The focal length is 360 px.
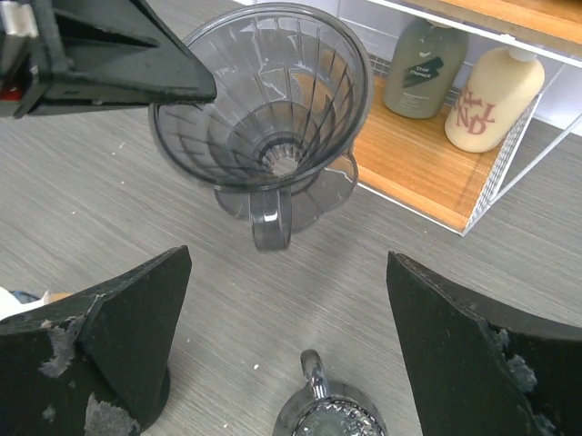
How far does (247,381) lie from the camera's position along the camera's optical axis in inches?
14.62

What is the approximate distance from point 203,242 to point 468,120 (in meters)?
0.369

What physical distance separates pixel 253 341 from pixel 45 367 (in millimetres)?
343

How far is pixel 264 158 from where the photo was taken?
22.7 centimetres

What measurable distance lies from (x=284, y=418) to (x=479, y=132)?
1.324 ft

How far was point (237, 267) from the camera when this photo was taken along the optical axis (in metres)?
0.429

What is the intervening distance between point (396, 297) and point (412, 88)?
1.345ft

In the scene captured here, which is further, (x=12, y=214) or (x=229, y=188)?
(x=12, y=214)

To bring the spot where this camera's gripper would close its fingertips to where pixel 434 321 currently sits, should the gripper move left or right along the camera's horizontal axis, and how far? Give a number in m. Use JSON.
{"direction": "right", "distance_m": 0.042}

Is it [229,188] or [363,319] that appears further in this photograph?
[363,319]

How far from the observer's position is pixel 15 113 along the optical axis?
0.469 ft

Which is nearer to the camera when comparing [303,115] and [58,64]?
[58,64]

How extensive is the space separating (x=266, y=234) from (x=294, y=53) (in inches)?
3.99

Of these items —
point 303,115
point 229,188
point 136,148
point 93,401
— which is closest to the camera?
point 93,401

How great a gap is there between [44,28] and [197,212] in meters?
0.358

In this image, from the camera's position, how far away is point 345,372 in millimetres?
374

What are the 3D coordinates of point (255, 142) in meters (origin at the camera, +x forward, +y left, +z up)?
(0.222, 0.023, 0.047)

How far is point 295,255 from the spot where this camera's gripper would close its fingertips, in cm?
28.8

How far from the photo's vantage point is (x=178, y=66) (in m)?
0.168

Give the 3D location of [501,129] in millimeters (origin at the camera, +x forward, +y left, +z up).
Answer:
(442, -262, 111)

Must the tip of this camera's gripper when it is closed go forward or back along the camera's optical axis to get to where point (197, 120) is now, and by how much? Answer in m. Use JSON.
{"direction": "forward", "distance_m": 0.045}

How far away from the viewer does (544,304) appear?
1.329 feet

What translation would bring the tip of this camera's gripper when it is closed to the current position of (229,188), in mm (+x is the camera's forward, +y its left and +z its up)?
(5, 24, 31)

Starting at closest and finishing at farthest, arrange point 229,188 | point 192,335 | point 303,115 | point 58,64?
point 58,64, point 229,188, point 303,115, point 192,335

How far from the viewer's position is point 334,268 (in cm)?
42.8

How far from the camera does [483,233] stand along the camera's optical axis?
0.447 meters

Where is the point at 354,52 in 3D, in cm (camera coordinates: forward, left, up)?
(16.8, -2.9, 7.9)
